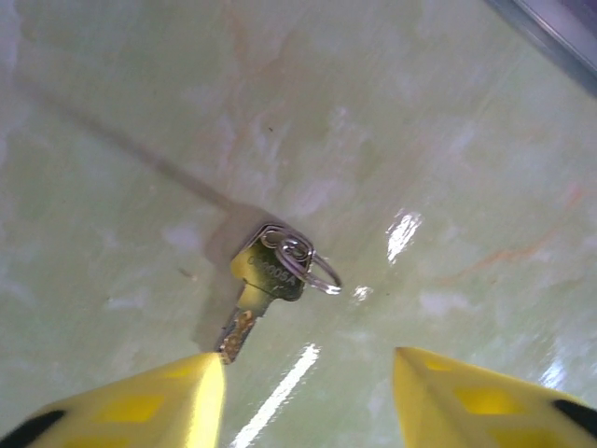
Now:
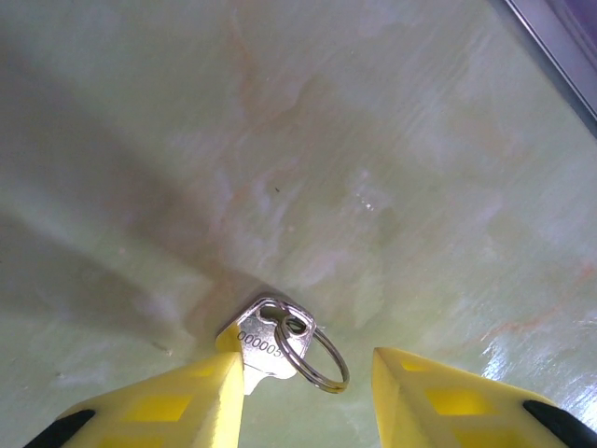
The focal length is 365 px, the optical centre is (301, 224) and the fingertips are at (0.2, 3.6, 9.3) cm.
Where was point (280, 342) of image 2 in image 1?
[284, 265]
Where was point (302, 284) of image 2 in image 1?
[300, 213]
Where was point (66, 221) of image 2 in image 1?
[111, 165]
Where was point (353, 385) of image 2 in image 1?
[358, 314]
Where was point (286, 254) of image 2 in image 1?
[284, 186]
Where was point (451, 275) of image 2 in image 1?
[436, 203]
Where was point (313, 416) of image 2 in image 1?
[325, 343]
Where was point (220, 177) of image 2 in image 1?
[224, 122]
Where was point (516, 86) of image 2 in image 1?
[469, 23]
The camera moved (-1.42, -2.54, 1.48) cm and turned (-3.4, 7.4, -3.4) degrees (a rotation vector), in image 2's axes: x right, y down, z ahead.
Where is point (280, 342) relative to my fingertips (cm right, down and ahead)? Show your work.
In image 1: (284, 265)
Lens distortion: small
Without the rotation = (284, 265) rotated by (3.4, -7.4, 3.4) degrees = (235, 241)
Parallax in y = 241 - 342 = -101 px
Pixels from centre = 241 - 224 = 17 px
Depth = (focal length × move down - pixels from centre × move ahead) / parallax = (365 × (-2.54) - 17 × 1.48) / (-101) = (-927.1 - 25.16) / (-101) = -952.26 / (-101) = 9.4 cm
Right of the camera = (x - centre x) × depth / focal length = (280 - 301) × 9.4 / 365 = -0.5 cm
Down from the camera = (y - centre y) × depth / focal length = (342 - 224) × 9.4 / 365 = 3.0 cm
Offset = (right, down, depth) - fingertips = (-0.5, 3.0, 9.4) - (0.2, 3.6, 9.3) = (-0.7, -0.6, 0.1) cm
Between the fingers? yes
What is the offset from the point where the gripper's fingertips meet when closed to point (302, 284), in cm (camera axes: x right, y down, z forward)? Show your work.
In image 1: (300, 213)
Lens distortion: small
Without the rotation = (300, 213) rotated by (3.4, -7.4, 3.4) degrees = (254, 190)
Parallax in y = 190 - 284 = -94 px
Pixels from centre = 190 - 224 = -34 px
Depth = (focal length × move down - pixels from centre × move ahead) / parallax = (365 × (-2.54) - (-34) × 1.48) / (-94) = (-927.1 - (-50.32)) / (-94) = -876.78 / (-94) = 9.3 cm
Right of the camera = (x - centre x) × depth / focal length = (302 - 301) × 9.3 / 365 = 0.0 cm
Down from the camera = (y - centre y) × depth / focal length = (284 - 224) × 9.3 / 365 = 1.5 cm
Offset = (right, down, depth) - fingertips = (0.0, 1.5, 9.3) - (0.2, 3.6, 9.3) = (-0.2, -2.1, 0.0) cm
Between the fingers? no
